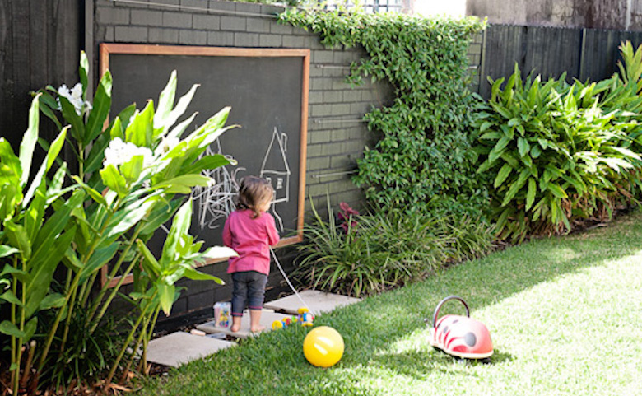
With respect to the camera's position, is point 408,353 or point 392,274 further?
point 392,274

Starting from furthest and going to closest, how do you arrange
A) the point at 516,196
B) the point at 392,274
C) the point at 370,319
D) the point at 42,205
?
the point at 516,196 → the point at 392,274 → the point at 370,319 → the point at 42,205

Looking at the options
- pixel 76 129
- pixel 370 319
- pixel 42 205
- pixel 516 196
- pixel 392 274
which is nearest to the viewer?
pixel 42 205

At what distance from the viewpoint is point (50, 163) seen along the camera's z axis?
3615 mm

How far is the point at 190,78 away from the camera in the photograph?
554cm

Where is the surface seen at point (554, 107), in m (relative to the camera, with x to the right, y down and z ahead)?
(2.42, -0.94, 8.43)

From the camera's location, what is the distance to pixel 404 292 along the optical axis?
6281 millimetres

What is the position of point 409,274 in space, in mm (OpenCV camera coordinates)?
(729, 631, 6694)

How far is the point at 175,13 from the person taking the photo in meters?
5.38

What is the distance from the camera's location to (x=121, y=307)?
515cm

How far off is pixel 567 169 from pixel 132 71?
480 centimetres

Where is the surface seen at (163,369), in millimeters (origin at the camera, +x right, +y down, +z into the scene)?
(-902, 980, 4657)

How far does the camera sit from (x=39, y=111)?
176 inches

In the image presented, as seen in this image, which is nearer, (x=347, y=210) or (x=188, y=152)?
(x=188, y=152)

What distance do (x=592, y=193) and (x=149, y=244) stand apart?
4983 millimetres

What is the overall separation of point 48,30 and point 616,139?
6315 mm

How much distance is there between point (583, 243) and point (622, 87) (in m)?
2.28

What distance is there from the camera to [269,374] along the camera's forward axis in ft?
14.5

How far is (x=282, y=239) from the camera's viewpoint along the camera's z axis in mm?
6541

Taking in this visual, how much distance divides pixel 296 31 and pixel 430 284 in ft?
7.50

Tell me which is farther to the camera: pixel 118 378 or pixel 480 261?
pixel 480 261

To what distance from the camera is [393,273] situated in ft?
22.3

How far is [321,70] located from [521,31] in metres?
3.56
